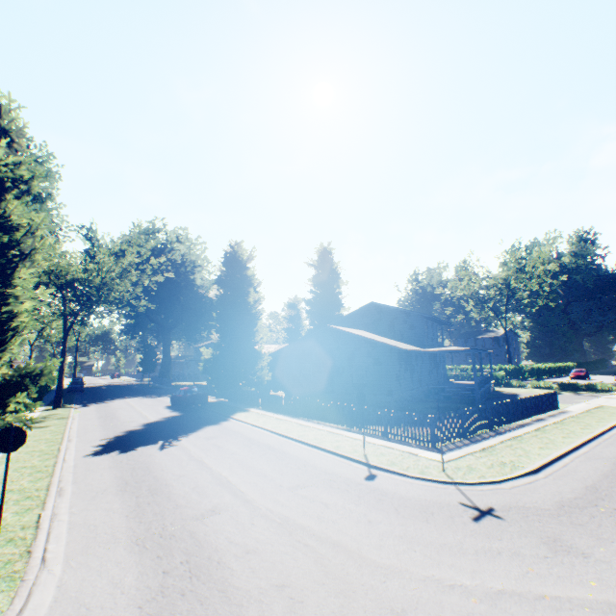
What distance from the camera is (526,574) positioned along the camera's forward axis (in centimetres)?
521

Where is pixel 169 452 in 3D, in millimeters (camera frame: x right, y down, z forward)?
(-5788, 6070, 12906)

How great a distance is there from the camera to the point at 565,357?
78.6m

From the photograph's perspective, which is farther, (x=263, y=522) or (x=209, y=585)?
(x=263, y=522)

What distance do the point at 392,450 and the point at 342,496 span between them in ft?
14.7

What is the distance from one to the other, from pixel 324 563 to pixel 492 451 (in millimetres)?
9181

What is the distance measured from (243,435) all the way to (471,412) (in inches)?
445

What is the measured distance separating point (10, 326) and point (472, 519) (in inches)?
729

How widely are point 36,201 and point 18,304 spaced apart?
1161 inches

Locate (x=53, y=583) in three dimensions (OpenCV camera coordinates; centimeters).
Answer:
(-434, 470, 525)

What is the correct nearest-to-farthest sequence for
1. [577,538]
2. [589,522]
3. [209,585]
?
[209,585] → [577,538] → [589,522]

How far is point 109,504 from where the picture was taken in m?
8.22

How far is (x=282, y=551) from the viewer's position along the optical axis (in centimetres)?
596

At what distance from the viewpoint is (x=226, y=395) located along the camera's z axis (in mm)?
31094

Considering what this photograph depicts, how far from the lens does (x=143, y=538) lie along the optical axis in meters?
6.58

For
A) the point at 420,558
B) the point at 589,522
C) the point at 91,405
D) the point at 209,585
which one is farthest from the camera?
the point at 91,405

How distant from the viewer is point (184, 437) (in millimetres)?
15578

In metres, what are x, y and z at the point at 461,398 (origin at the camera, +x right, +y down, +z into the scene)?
(13.68, 8.11, 27.45)

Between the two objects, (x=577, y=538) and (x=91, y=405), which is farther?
(x=91, y=405)

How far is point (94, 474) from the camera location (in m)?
10.5

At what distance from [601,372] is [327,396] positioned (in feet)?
241

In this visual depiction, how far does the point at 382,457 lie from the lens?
11352 millimetres

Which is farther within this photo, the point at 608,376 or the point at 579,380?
the point at 608,376
